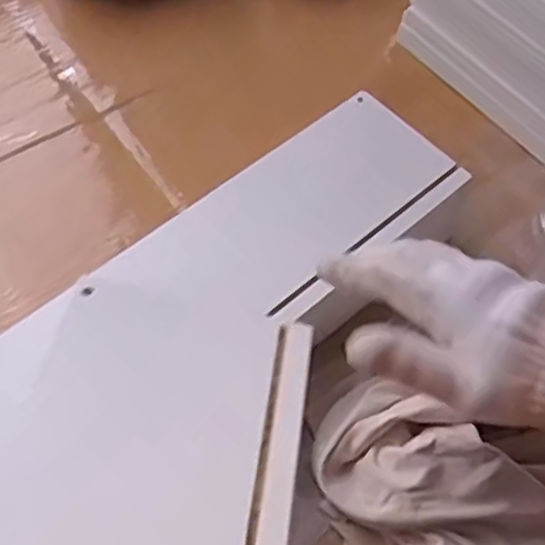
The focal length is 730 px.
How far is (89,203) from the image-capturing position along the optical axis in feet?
2.124

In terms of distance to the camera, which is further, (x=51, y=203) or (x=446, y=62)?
(x=446, y=62)

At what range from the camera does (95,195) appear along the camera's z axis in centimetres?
65.0

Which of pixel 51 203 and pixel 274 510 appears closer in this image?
pixel 274 510

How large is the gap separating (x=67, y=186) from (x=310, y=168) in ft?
0.763

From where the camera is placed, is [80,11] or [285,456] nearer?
[285,456]

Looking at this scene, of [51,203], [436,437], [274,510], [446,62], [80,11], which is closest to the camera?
[274,510]

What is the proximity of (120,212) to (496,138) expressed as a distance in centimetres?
36.5

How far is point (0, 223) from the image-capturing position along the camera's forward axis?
25.27 inches

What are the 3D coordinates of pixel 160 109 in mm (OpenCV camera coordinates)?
(-112, -164, 733)

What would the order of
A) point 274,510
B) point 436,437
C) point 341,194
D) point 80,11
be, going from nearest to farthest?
point 274,510 < point 436,437 < point 341,194 < point 80,11

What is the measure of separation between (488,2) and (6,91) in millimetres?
469

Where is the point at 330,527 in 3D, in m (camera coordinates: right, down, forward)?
(0.040, 0.172, 0.511)

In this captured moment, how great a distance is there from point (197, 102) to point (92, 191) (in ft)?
0.497

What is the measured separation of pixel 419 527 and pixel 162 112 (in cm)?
45.8

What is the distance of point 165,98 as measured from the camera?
72.8 centimetres

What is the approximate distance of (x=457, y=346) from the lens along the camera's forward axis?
1.185 ft

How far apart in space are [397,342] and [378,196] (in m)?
0.215

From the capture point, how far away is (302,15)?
81.2 centimetres

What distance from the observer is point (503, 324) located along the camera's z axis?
352 millimetres

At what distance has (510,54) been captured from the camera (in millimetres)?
640

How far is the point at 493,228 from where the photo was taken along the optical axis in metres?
0.686

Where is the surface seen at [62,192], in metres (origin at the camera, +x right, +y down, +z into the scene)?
(-0.184, -0.072, 0.655)
